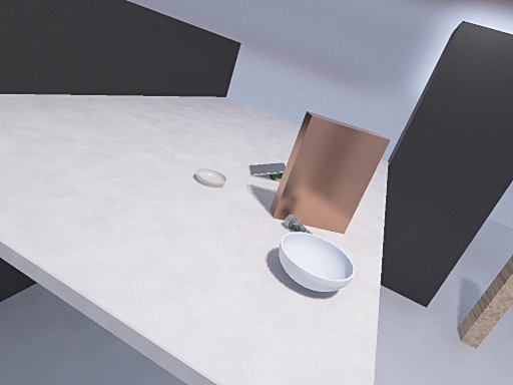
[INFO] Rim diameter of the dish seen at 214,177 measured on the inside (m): 0.073
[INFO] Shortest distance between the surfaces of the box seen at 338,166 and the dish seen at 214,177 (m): 0.127
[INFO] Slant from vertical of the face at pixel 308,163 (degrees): 0
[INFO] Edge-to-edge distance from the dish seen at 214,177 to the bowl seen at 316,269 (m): 0.255
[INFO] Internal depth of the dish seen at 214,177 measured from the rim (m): 0.013
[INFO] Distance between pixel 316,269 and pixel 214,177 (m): 0.365
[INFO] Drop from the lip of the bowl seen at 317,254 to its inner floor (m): 0.043
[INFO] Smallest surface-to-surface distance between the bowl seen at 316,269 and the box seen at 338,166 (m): 0.124
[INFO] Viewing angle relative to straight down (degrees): 68
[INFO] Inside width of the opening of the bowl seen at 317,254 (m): 0.126
